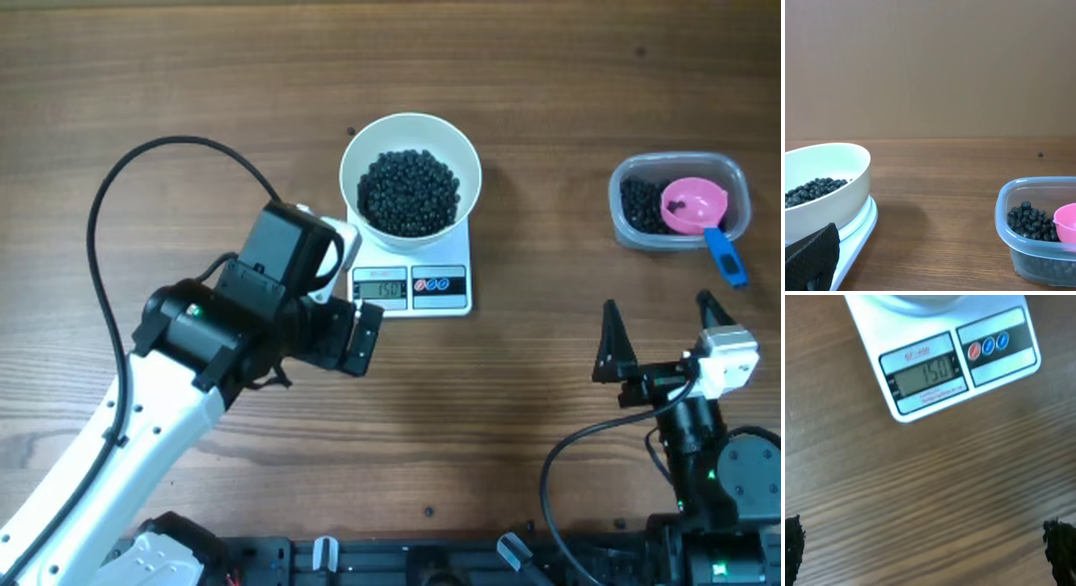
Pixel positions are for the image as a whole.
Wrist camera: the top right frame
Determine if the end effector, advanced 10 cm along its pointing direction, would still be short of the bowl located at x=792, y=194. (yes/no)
yes

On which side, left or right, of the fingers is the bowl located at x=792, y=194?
left

